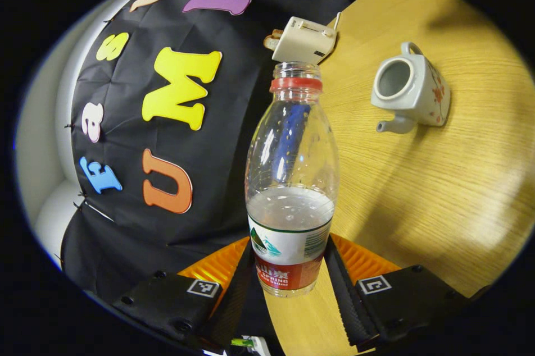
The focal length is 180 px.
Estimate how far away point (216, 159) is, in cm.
65.0
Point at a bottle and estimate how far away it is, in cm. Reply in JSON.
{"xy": [293, 156], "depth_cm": 9.2}
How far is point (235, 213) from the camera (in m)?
0.723
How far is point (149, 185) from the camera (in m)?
0.612
